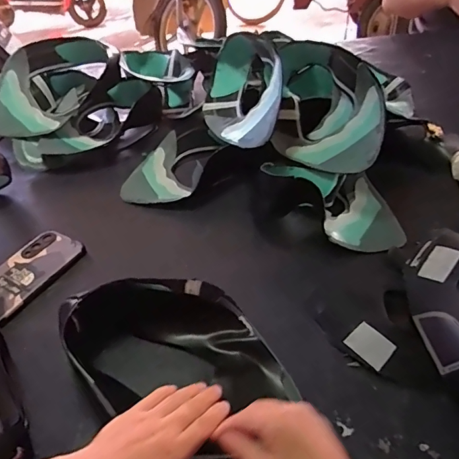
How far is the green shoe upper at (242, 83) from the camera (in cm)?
68.8
